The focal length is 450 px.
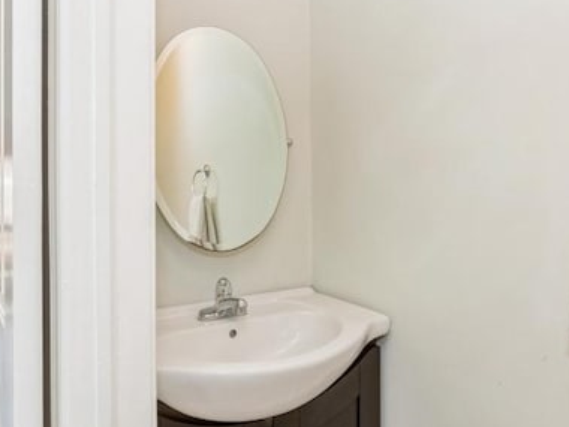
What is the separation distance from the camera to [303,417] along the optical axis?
103 cm

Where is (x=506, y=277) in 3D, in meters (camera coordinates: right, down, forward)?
(0.45, 0.13, 0.99)

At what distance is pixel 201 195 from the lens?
51.4 inches

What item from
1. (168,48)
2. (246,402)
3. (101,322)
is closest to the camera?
(101,322)

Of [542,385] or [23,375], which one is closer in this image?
[23,375]

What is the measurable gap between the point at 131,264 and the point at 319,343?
830 millimetres

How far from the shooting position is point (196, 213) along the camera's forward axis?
1.29 meters

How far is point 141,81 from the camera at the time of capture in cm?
53

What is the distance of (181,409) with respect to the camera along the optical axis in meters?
0.87

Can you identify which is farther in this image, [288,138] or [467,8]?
[288,138]

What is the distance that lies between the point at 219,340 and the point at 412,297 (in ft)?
1.66

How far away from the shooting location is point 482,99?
1.02 m

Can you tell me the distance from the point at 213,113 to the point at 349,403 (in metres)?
0.87

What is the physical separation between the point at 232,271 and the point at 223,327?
214 mm

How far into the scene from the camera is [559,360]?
91 centimetres

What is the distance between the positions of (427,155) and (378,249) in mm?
292

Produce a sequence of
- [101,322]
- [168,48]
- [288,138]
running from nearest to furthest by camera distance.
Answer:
[101,322] → [168,48] → [288,138]

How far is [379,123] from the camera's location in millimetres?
1251

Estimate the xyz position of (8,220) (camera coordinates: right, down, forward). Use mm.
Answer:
(-383, 10, 593)

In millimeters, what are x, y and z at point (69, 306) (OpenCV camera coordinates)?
(-243, 105, 492)

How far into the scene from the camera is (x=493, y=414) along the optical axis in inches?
39.9

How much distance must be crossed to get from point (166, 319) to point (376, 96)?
83 cm
